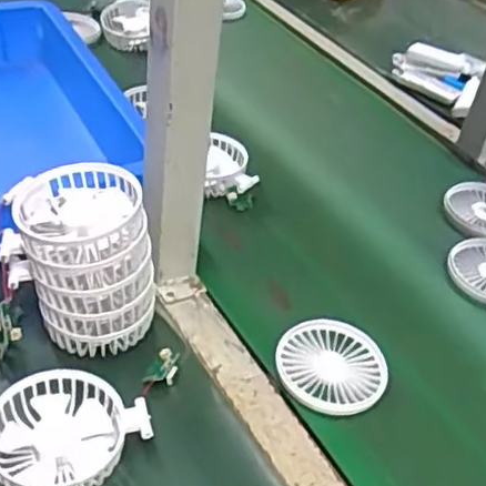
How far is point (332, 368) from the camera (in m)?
0.567
